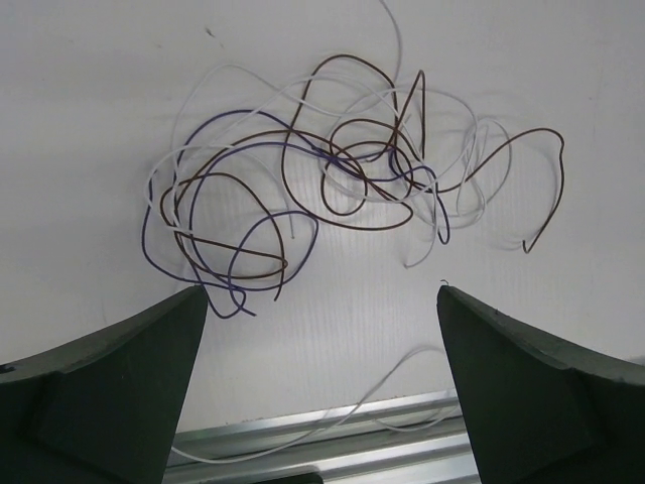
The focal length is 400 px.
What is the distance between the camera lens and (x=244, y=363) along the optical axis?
0.29 m

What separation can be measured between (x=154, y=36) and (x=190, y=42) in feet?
0.07

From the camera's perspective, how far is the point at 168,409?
0.12 meters

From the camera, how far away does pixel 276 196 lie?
0.28m

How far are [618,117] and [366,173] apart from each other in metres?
0.22

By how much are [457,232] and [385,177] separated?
0.07m

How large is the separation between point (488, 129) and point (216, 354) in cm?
26.4

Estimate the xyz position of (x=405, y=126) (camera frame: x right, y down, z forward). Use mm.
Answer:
(70, -91, 284)

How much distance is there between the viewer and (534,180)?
0.31 m

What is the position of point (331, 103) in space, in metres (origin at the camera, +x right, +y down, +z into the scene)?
(0.015, -0.104, 0.274)

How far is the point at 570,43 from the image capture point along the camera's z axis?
0.30 metres

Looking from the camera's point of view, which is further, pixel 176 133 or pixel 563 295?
pixel 563 295

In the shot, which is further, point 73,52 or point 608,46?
point 608,46

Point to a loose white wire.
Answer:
[391,371]

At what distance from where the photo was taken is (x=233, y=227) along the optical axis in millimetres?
274

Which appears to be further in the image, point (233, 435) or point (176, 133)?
point (233, 435)

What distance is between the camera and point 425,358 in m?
0.31

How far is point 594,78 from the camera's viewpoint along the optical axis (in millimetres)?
302
